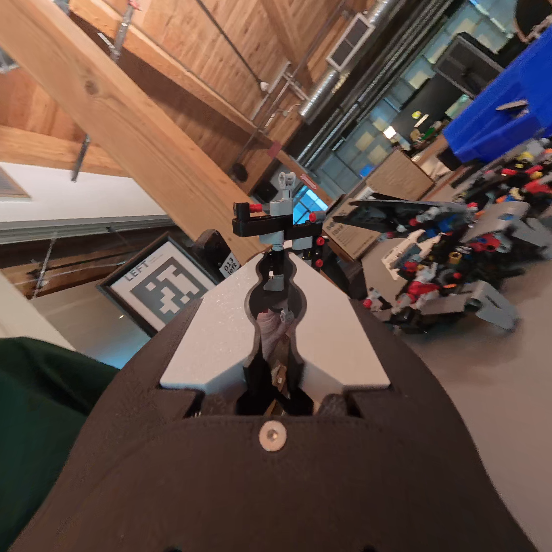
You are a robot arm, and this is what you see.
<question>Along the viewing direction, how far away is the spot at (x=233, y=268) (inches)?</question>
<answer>14.5</answer>
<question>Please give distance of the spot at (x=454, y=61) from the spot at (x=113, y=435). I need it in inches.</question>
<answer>75.8</answer>
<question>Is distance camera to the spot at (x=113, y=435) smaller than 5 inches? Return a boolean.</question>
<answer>True</answer>
